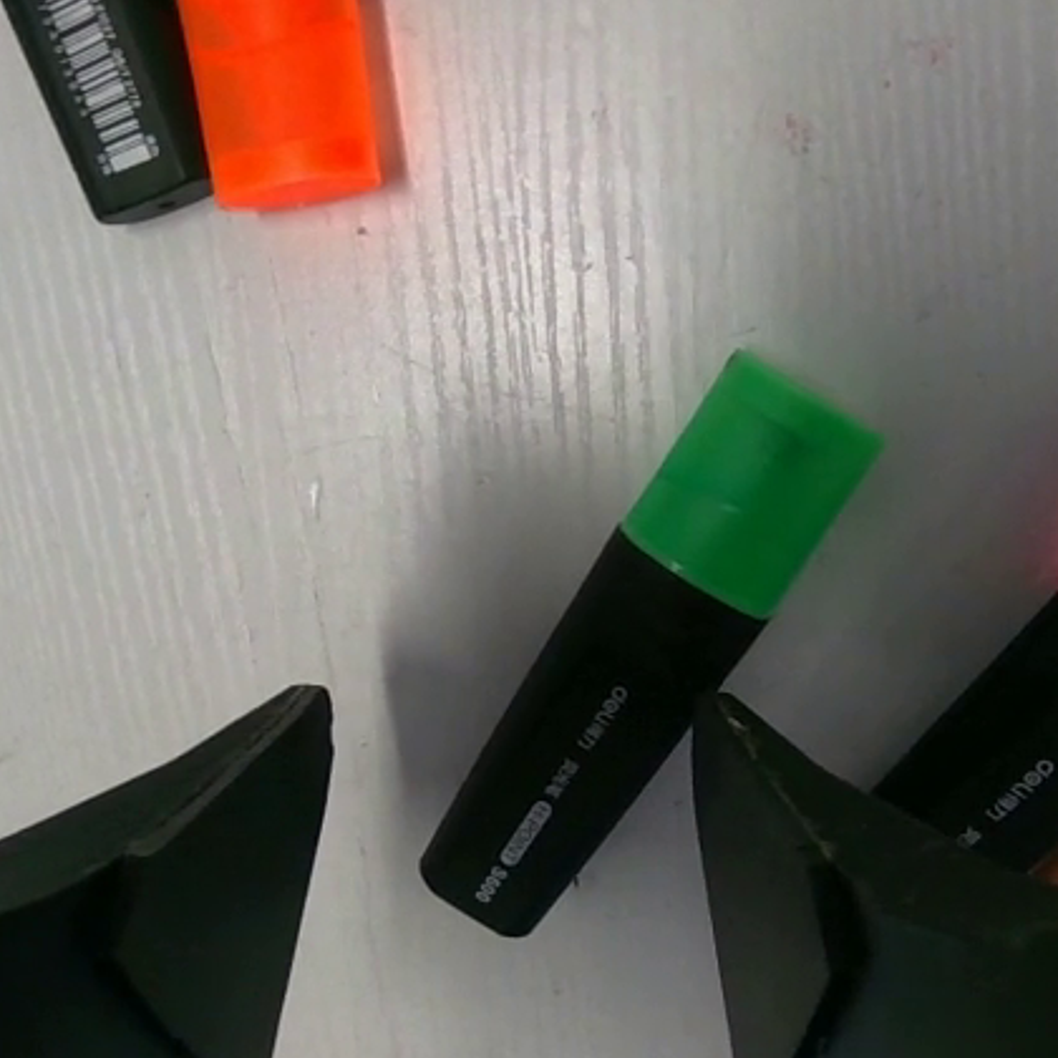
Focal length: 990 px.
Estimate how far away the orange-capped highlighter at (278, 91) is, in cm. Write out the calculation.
Actual size ≈ 2.5 cm
Edges: (200, 103), (369, 79)
Apparent size = √((369 − 200)² + (103 − 79)²) = 171 px
Distance = focal length × actual size / apparent size = 990 × 2.5 / 171 = 14.5 cm
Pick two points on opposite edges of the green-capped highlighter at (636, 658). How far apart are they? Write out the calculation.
Actual size ≈ 10.3 cm
Edges: (466, 914), (812, 394)
Apparent size = √((812 − 466)² + (914 − 394)²) = 625 px
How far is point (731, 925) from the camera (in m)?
0.120
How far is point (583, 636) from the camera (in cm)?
15.5
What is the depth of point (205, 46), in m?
0.142
